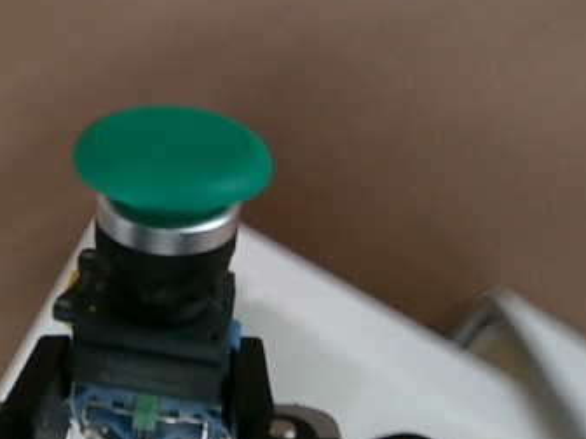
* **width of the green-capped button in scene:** 3.8 centimeters.
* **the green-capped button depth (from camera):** 13.0 centimeters.
